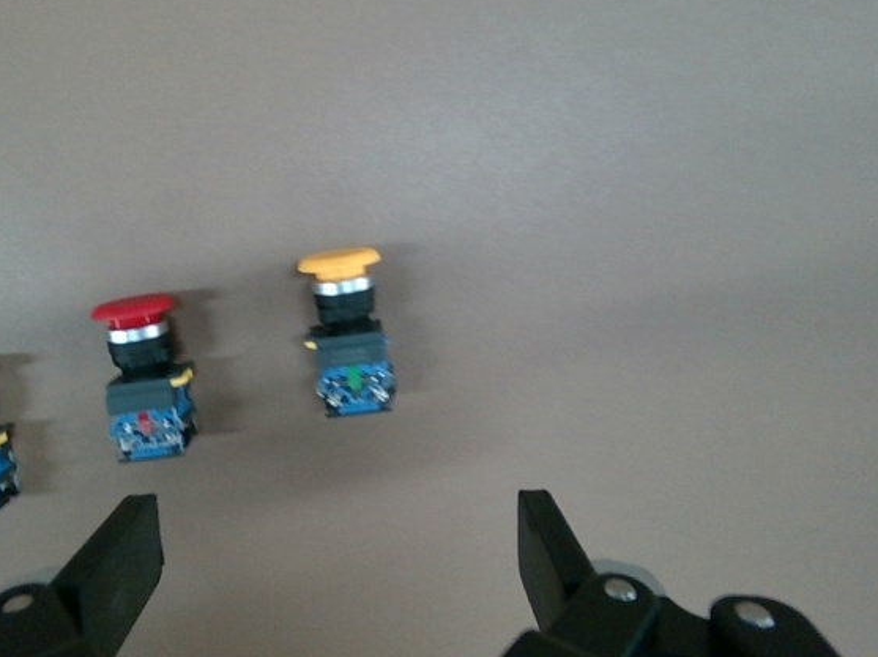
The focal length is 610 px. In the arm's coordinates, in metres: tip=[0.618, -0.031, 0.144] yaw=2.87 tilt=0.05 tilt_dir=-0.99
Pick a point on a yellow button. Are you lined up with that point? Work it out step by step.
Yellow button: pixel (344, 334)
Spot straight below the gripper: (362, 383)
Offset right in the picture ≈ -0.009 m
Offset up in the picture ≈ 0.024 m
Picture right, in the arm's axes = (cos(yaw), sin(yaw)) = (cos(2.87), sin(2.87)) = (-0.963, 0.268)
Picture up, in the arm's axes = (-sin(yaw), cos(yaw)) = (-0.268, -0.963)
Move = offset right * picture right + offset up * picture up = -0.009 * (-0.963, 0.268) + 0.024 * (-0.268, -0.963) = (0.002, -0.026) m
Goal = tip + move = (0.618, -0.031) + (0.002, -0.026) = (0.620, -0.057) m
Distance to move = sqrt(0.002^2 + (-0.026)^2) = 0.026 m
Lined up (within 0.02 m)? 0.026 >= 0.02, so no
